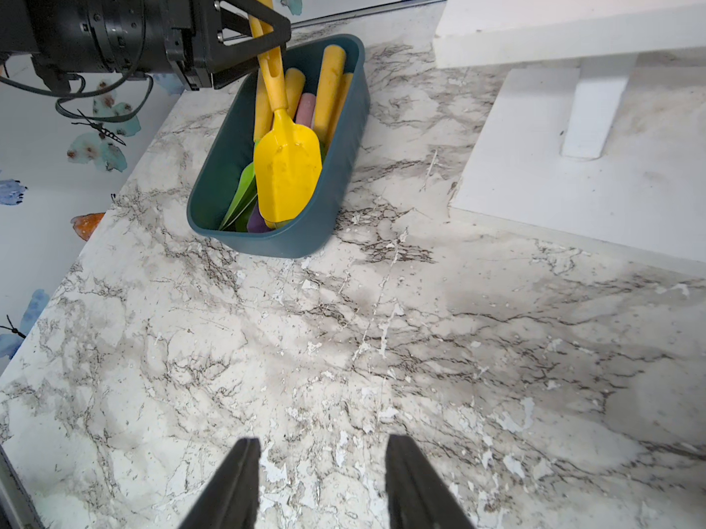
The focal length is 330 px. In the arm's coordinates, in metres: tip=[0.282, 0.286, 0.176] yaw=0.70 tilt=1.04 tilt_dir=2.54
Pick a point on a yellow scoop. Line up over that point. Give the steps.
Yellow scoop: pixel (287, 149)
Going straight down, the gripper lands at: (417, 470)
Gap right in the image: about -0.077 m
Gap up in the image: about 0.257 m
Image right, in the arm's axes = (cos(yaw), sin(yaw)) = (cos(0.70), sin(0.70)) = (0.765, 0.644)
Image up, in the arm's axes = (-sin(yaw), cos(yaw)) = (-0.644, 0.765)
Move = gap right * image right + gap up * image up = -0.077 * (0.765, 0.644) + 0.257 * (-0.644, 0.765) = (-0.224, 0.147) m
New position = tip + move = (0.282, 0.286) + (-0.224, 0.147) = (0.058, 0.433) m
Distance to move = sqrt((-0.224)^2 + 0.147^2) = 0.268 m
Already lined up (within 0.02 m)? 0.268 >= 0.02, so no
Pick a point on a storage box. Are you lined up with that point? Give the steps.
Storage box: pixel (303, 236)
Going straight down, the gripper lands at: (417, 470)
Gap right in the image: about -0.067 m
Gap up in the image: about 0.170 m
Image right, in the arm's axes = (cos(yaw), sin(yaw)) = (cos(0.70), sin(0.70)) = (0.765, 0.644)
Image up, in the arm's axes = (-sin(yaw), cos(yaw)) = (-0.644, 0.765)
Move = gap right * image right + gap up * image up = -0.067 * (0.765, 0.644) + 0.170 * (-0.644, 0.765) = (-0.161, 0.087) m
New position = tip + move = (0.282, 0.286) + (-0.161, 0.087) = (0.121, 0.373) m
Distance to move = sqrt((-0.161)^2 + 0.087^2) = 0.183 m
Lined up (within 0.02 m)? 0.183 >= 0.02, so no
